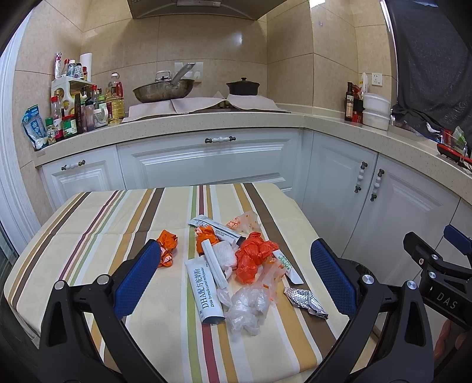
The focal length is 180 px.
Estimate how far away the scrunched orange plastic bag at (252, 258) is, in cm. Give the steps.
Actual span ≈ 4.4 cm
Edges: (239, 248), (261, 265)
Apparent span = √((261 - 239)² + (265 - 248)²) = 28 px
Distance from the camera = focal length × actual span / apparent span = 180 × 4.4 / 28 = 28.3 cm
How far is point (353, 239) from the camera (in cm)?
62.0
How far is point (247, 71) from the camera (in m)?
1.09
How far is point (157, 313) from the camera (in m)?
0.20
